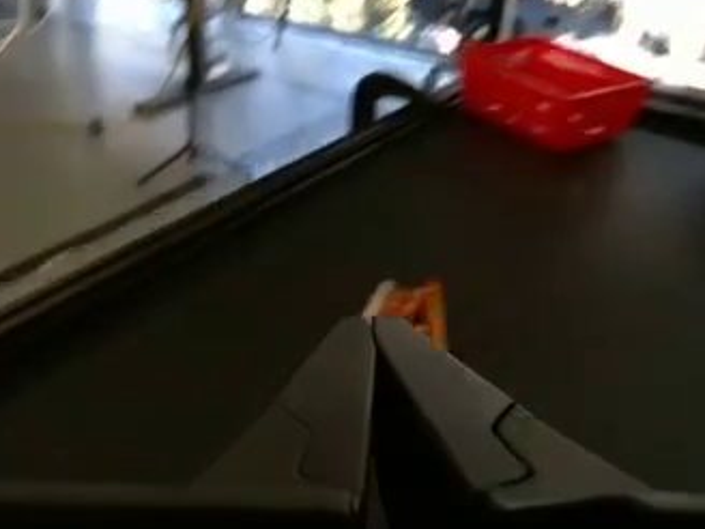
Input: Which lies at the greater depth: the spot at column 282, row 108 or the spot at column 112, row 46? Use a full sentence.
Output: Out of the spot at column 282, row 108 and the spot at column 112, row 46, the one further from the camera is the spot at column 112, row 46.
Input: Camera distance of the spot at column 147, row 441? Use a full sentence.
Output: Looking through the camera, the spot at column 147, row 441 is about 0.31 m away.
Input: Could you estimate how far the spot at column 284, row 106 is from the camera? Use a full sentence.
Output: In this image, the depth of the spot at column 284, row 106 is roughly 3.05 m.
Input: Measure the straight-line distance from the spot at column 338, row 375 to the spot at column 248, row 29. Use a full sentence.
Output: distance from the spot at column 338, row 375 to the spot at column 248, row 29 is roughly 4.14 m
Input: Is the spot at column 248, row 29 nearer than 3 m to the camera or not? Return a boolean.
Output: false
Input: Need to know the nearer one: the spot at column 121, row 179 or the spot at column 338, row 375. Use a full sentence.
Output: Looking at the spot at column 121, row 179 and the spot at column 338, row 375, what sits nearer the lens is the spot at column 338, row 375.
